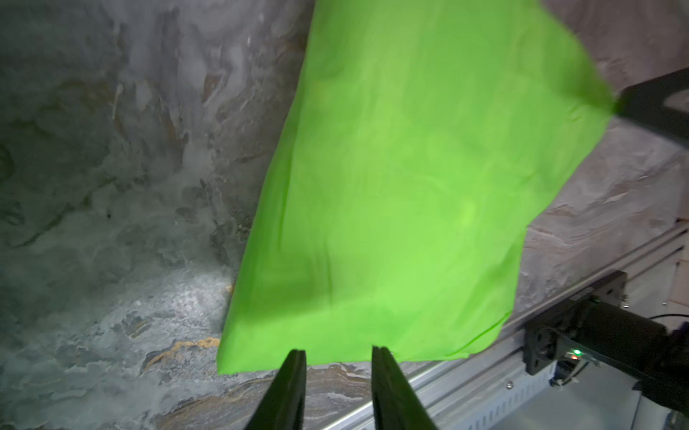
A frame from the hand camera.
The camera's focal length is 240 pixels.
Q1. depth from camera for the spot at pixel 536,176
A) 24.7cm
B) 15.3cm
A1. B

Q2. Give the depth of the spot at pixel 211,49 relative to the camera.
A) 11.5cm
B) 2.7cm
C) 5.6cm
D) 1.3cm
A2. A

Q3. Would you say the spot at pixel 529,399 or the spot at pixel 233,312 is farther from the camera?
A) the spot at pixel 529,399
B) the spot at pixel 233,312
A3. A

